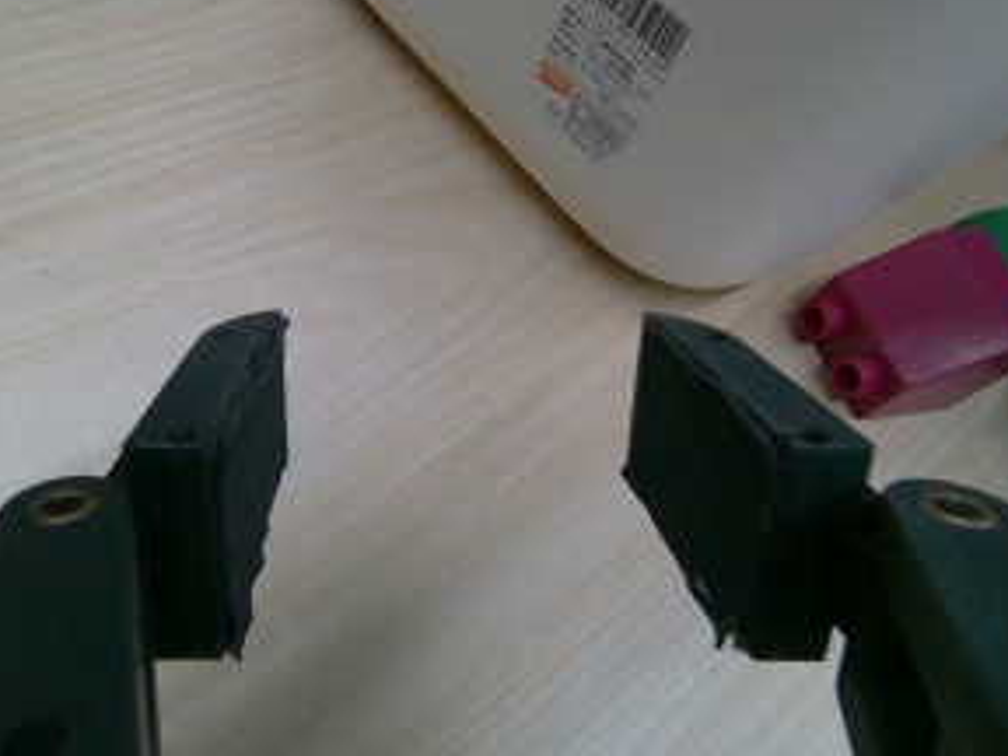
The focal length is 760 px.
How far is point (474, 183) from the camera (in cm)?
19.2
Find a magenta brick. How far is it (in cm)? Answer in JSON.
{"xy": [925, 323], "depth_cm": 16.3}
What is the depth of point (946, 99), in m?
0.140
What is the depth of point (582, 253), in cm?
18.6
